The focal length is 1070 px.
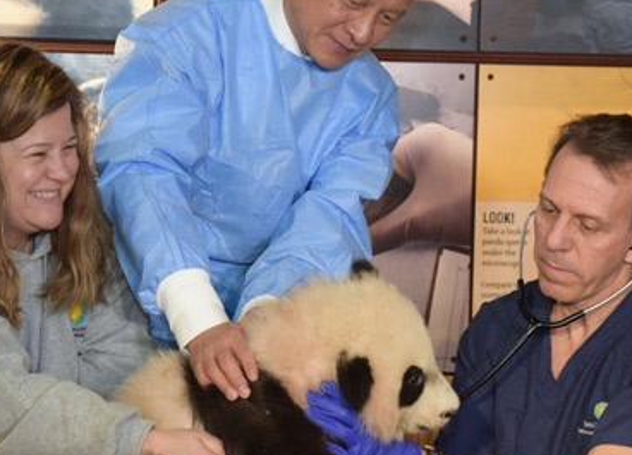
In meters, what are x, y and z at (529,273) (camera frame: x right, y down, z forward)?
(0.64, 0.14, 3.24)

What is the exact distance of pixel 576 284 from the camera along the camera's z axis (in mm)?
2048

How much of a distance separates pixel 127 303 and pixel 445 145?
4.44ft

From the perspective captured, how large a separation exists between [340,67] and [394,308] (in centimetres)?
67

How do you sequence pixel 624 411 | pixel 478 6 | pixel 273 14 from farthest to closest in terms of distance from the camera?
pixel 478 6 > pixel 273 14 > pixel 624 411

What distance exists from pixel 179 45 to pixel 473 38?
1347mm

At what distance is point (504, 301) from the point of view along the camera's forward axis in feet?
7.48

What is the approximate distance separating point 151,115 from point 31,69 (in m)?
0.23

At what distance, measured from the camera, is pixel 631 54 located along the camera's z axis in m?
3.20

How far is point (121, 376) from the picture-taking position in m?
2.08

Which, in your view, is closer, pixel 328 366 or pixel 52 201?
pixel 328 366

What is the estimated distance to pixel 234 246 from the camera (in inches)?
86.6

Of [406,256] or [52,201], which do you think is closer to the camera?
[52,201]

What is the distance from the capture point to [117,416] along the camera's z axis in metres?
1.55

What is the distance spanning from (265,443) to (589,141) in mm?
909

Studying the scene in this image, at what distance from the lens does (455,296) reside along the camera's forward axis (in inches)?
126

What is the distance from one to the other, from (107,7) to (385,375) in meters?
1.80

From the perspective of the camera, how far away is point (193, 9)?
2113 mm

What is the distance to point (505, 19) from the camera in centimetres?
317

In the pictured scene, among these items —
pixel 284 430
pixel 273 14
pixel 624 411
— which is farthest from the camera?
pixel 273 14

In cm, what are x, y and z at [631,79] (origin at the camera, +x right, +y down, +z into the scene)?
(94, -44, 321)

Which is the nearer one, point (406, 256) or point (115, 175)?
point (115, 175)

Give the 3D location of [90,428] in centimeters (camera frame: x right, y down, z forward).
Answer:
(-33, 29, 155)
